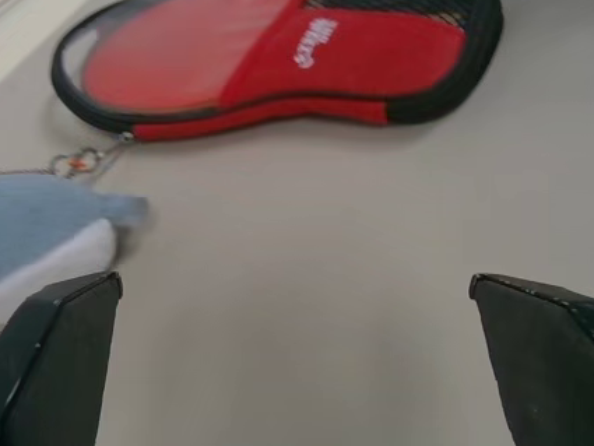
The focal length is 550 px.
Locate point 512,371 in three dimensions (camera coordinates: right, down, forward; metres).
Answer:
(0.035, 0.024, 0.091)

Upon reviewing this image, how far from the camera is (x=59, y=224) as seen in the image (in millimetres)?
225

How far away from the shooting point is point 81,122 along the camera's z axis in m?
0.33

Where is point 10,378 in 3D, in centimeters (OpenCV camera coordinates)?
(-3.3, 1.8, 6.0)

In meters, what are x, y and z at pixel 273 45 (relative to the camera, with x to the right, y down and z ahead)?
(-0.013, -0.096, 0.303)

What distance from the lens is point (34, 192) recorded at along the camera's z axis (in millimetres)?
232

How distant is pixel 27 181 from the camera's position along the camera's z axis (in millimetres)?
234

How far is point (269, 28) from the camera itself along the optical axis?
31.6 cm

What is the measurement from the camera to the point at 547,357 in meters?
0.08

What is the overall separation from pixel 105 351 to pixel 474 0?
26.7 centimetres

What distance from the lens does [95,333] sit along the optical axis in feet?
0.28

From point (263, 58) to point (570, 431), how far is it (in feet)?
0.84

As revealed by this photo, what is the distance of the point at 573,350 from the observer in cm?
7.5

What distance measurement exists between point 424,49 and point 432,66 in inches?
0.53

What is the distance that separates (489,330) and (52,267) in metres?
0.18

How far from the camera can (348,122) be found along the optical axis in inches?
10.74

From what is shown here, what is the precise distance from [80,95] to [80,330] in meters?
0.27

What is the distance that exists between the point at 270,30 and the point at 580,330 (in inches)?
10.83
